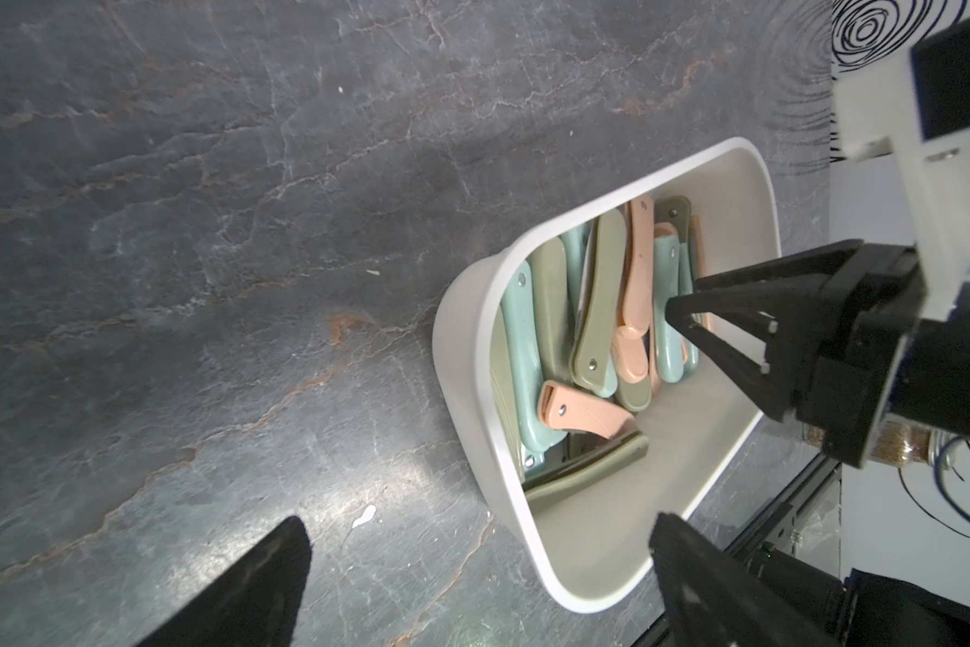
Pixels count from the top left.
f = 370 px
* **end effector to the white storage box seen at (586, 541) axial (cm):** 6
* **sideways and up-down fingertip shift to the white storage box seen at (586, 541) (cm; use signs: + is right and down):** [6, 9]
